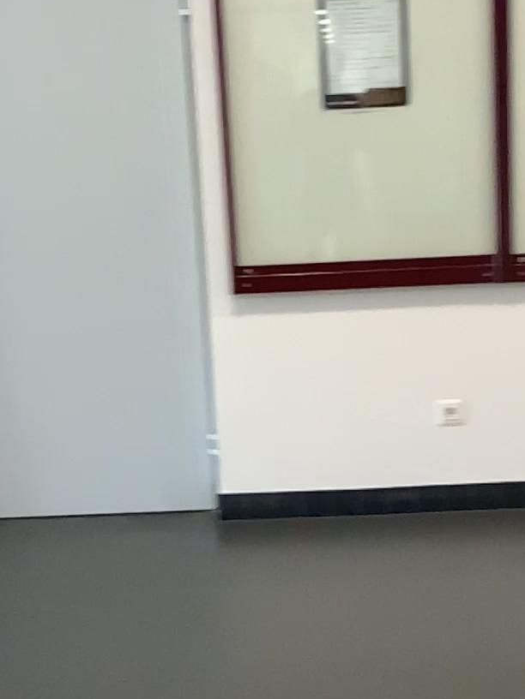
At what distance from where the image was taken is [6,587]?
4.18m

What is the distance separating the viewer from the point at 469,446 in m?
4.66

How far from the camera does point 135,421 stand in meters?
4.82

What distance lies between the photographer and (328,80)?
4.43 m

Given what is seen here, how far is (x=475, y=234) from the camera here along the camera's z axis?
4507 mm

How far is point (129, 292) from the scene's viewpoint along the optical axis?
473 cm

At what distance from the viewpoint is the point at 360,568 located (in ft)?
13.8

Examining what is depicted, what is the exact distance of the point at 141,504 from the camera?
4.87 metres

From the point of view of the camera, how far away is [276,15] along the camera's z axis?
14.5ft
